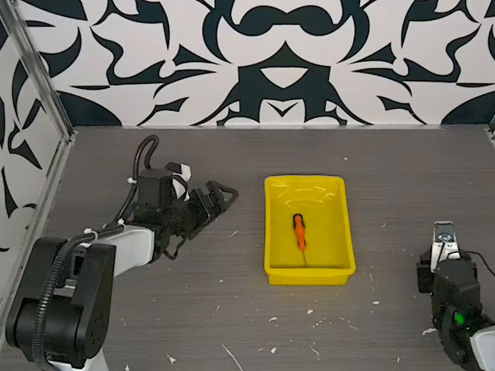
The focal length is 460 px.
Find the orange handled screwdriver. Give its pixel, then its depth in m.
(298, 219), 1.024 m
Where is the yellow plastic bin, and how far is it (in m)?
(322, 201), 1.081 m
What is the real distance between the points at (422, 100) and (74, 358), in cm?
104.3
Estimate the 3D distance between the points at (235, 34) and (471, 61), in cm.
58.5
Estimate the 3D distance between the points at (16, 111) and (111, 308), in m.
0.714
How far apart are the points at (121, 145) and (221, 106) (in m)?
0.303
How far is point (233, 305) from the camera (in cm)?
92.1
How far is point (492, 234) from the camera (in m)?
1.100
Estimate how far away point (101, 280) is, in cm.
50.7
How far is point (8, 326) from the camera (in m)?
0.493
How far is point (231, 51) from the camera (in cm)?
110.6
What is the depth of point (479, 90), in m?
1.192
